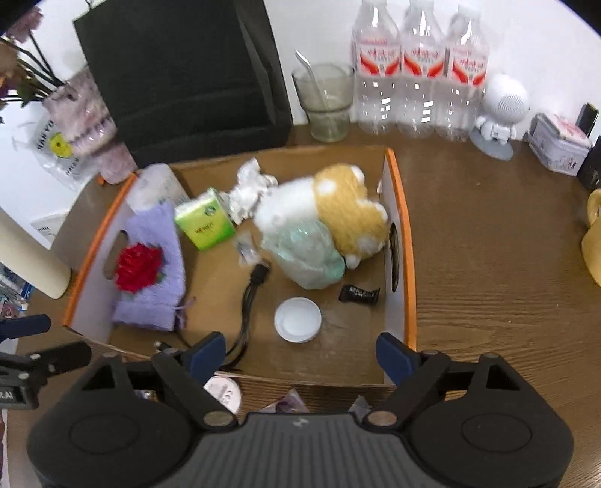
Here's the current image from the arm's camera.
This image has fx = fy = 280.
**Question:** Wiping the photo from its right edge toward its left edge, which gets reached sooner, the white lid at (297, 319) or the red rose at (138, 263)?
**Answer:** the white lid

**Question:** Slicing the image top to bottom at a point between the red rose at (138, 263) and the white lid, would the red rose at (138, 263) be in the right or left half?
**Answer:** left

